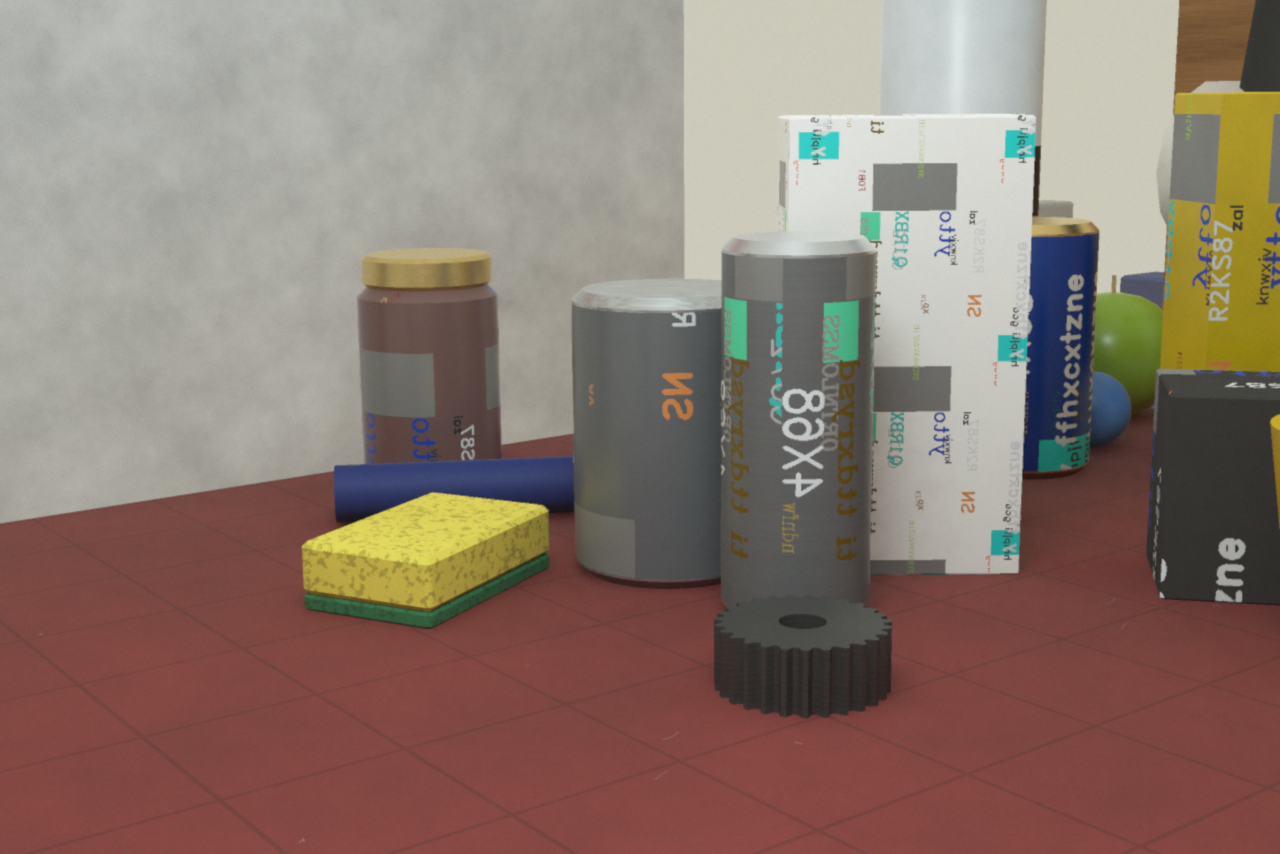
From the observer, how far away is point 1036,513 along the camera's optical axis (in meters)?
0.717

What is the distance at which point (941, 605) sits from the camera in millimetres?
588

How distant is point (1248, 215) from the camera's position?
2.160 feet

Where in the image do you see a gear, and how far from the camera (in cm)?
(802, 656), 47.8 cm

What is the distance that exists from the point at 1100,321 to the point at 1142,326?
2.3 cm

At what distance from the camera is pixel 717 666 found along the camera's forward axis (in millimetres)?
503

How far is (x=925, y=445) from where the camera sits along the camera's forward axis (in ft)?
2.015

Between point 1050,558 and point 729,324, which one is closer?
point 729,324

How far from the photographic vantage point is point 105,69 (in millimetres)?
1004

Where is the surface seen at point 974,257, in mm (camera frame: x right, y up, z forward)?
(124, 63, 600)

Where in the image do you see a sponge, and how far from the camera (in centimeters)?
[425,559], 56.2 centimeters

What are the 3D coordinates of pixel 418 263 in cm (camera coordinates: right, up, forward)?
(-10.2, 7.6, 74.9)

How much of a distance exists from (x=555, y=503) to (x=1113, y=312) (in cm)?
36.9

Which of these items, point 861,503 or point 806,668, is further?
point 861,503

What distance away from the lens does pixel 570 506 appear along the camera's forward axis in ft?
2.344

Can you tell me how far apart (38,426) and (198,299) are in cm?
13.0

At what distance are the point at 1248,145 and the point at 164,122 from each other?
671 millimetres

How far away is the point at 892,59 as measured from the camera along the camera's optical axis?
0.868 m
